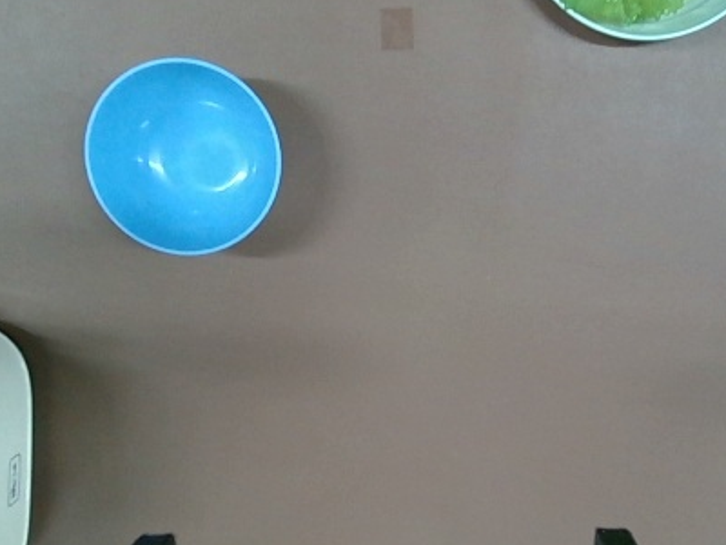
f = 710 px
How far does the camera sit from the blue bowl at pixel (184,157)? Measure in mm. 531 mm
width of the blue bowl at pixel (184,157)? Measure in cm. 13.4 cm
